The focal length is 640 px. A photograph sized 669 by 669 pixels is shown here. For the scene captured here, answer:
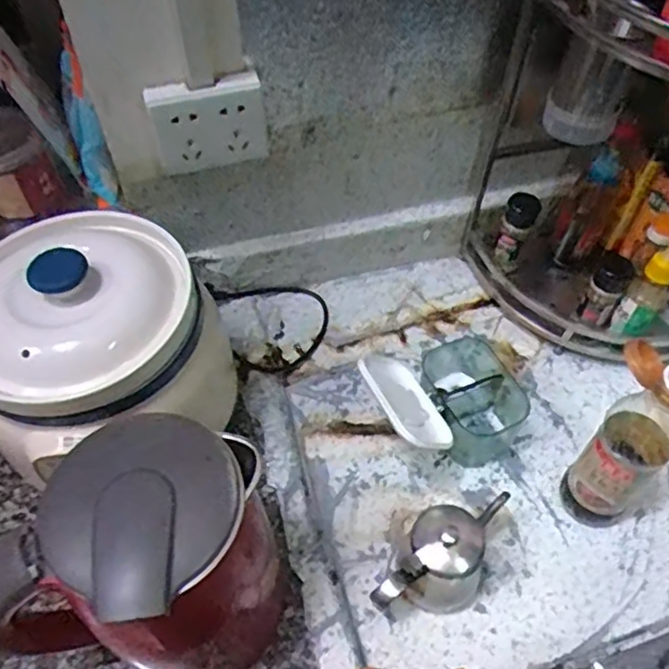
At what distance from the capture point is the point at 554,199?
2.681ft

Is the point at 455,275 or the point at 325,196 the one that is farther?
the point at 455,275

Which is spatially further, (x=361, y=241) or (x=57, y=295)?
(x=361, y=241)

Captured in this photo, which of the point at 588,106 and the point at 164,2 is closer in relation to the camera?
the point at 164,2

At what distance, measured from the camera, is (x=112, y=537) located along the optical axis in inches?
16.17

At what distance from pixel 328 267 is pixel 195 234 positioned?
180mm

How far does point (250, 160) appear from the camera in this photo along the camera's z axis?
0.66 m

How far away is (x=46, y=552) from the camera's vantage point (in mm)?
405

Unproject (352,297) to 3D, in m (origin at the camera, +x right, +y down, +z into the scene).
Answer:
(0.023, -0.048, 0.826)

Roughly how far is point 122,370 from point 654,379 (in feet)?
1.36

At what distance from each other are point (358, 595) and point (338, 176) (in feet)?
1.46

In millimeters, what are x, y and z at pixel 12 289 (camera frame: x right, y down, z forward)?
(-264, -37, 530)

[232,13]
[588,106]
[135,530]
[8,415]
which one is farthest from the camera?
[588,106]

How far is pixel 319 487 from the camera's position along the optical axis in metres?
0.67

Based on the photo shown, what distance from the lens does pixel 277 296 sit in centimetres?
82.1

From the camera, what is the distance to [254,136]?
0.64 metres

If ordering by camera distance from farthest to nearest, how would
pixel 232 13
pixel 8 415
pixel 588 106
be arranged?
pixel 588 106 > pixel 232 13 > pixel 8 415

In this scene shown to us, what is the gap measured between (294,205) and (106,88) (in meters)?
0.23

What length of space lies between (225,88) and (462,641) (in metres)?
0.55

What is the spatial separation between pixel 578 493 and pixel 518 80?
42.2 cm

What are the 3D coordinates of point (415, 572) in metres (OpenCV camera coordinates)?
(0.068, 0.201, 0.543)

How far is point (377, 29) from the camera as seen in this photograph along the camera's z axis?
0.61 metres

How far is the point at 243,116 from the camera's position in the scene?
0.62m
